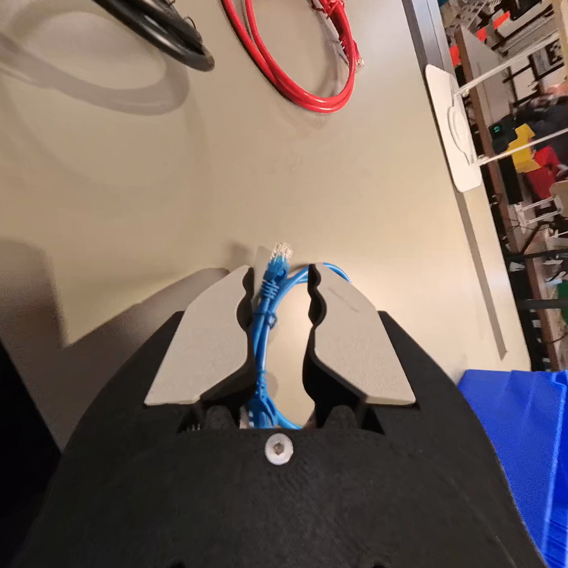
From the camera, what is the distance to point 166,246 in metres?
0.144

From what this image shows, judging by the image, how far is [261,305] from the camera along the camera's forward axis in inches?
6.29

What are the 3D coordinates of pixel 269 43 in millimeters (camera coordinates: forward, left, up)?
(211, 13, 213)

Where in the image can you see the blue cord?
[264,322]

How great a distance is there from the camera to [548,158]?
131.2 cm

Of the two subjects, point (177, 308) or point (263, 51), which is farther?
point (263, 51)

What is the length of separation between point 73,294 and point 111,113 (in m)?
0.104

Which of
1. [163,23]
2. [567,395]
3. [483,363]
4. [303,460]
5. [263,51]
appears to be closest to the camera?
[303,460]

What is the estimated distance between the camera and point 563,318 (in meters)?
1.624

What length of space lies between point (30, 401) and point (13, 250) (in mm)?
68

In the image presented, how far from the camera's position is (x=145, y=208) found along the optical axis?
5.53 inches

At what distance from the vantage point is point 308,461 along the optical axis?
0.048m

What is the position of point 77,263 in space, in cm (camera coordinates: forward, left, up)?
(12.0, 10.4, 1.0)

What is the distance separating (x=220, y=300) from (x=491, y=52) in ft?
8.126

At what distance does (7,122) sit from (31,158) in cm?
1.7

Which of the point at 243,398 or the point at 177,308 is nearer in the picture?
the point at 243,398

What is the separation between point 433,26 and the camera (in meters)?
0.461

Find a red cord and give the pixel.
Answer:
(288, 87)

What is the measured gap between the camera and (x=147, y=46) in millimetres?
151
